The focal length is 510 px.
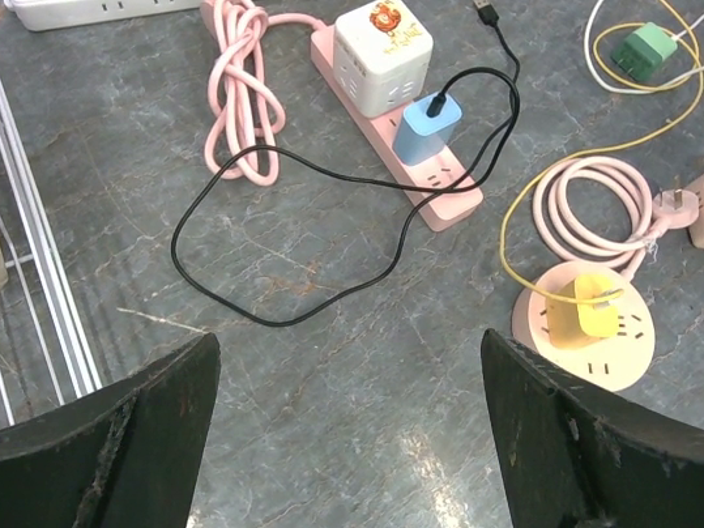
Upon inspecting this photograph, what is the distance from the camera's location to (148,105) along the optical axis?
0.424 metres

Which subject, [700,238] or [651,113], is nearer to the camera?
[700,238]

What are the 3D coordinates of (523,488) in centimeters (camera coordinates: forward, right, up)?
(11.1, 3.8, -5.0)

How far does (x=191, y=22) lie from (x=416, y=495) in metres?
0.432

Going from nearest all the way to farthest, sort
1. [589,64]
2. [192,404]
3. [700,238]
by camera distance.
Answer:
[192,404], [700,238], [589,64]

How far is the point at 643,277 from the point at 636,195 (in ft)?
0.245

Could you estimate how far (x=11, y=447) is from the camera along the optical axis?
7.0cm

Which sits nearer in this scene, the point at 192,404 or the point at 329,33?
the point at 192,404

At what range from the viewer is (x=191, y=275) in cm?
37.6

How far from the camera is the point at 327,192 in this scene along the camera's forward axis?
415 millimetres

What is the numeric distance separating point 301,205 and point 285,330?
0.333 feet

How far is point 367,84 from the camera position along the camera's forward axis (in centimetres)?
37.3

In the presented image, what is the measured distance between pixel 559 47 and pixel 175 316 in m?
0.441

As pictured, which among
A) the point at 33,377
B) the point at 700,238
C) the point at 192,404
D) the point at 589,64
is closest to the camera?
the point at 192,404

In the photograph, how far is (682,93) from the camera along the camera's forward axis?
1.672ft

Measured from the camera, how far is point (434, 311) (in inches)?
15.35

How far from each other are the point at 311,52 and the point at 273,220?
0.158 m

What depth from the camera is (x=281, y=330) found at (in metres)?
0.370

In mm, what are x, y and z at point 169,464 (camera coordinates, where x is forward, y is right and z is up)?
(107, -39, -43)

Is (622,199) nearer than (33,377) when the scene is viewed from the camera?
No

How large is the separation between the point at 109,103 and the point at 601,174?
422 millimetres

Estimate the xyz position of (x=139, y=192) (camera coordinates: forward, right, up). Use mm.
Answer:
(394, -163, 54)

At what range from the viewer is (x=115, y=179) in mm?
396
